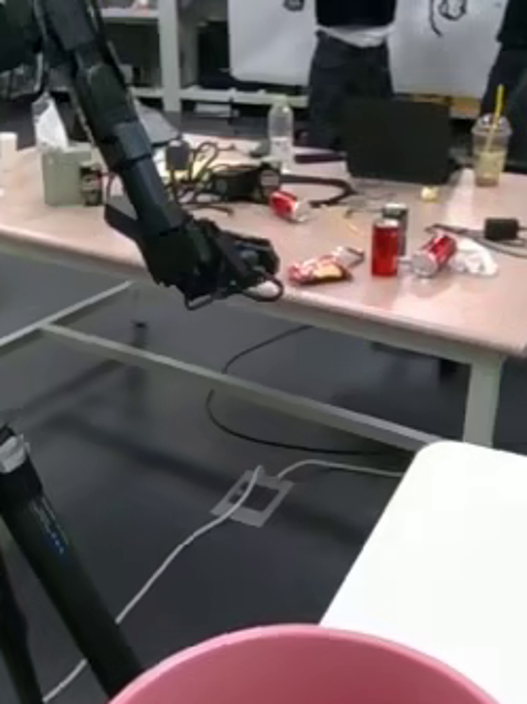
what depth is point (x=381, y=9) at
Use feet. Roughly is fine. Leave out the unit.
=> 13
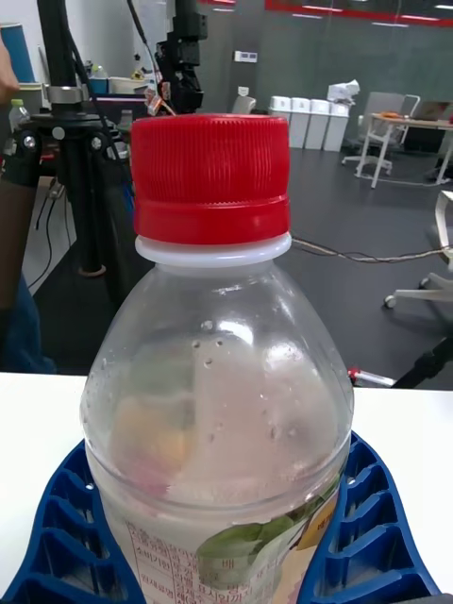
what depth is point (x=380, y=6) at
Use feet. Roughly is fine. Leave out the unit.
=> 18
